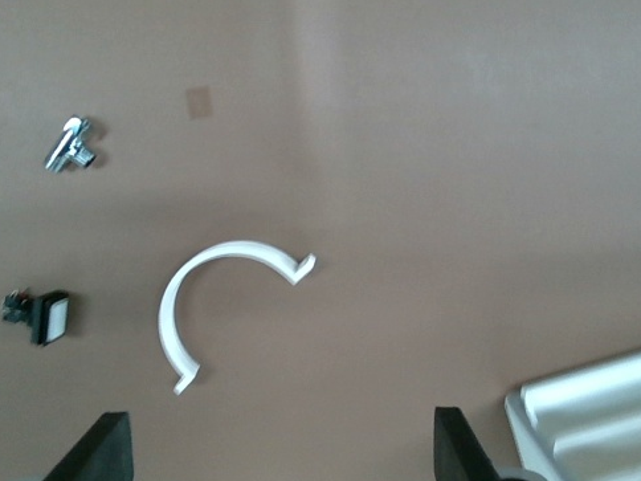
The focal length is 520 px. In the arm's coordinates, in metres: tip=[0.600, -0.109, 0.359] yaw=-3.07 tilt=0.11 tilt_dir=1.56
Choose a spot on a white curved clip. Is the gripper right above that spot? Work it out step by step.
White curved clip: at (167, 316)
Going straight down, the gripper lands at: (310, 217)
Gap right in the picture ≈ -0.150 m
Gap up in the picture ≈ -0.098 m
Picture right, in the arm's axes = (cos(yaw), sin(yaw)) = (cos(-3.07), sin(-3.07)) = (-0.997, -0.072)
Picture up, in the arm's axes = (-sin(yaw), cos(yaw)) = (0.072, -0.997)
Move = gap right * picture right + gap up * picture up = -0.150 * (-0.997, -0.072) + (-0.098) * (0.072, -0.997) = (0.142, 0.109) m
Target = tip + move = (0.600, -0.109) + (0.142, 0.109) = (0.742, 0.000) m
Distance to move = sqrt(0.142^2 + 0.109^2) = 0.179 m
Lined up (within 0.02 m)? 0.179 >= 0.02, so no
